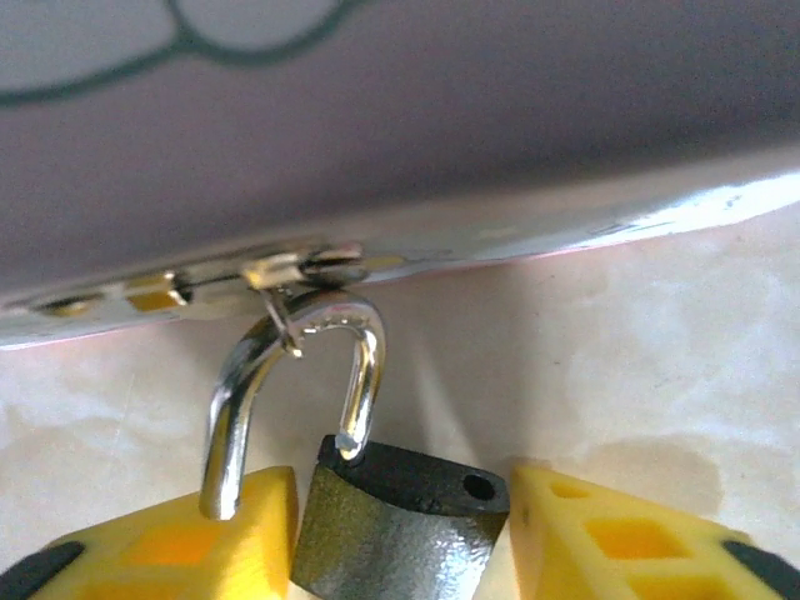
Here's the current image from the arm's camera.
If the padlock @ [394, 518] is struck on the side facing away from the free leg @ [223, 464], which way does it get knocked from the camera's view, left or right?

left

To increase the gap between the free leg @ [223, 464] and the padlock @ [394, 518] by moving only the free leg @ [223, 464], do I sweep it right or left in the image?

left

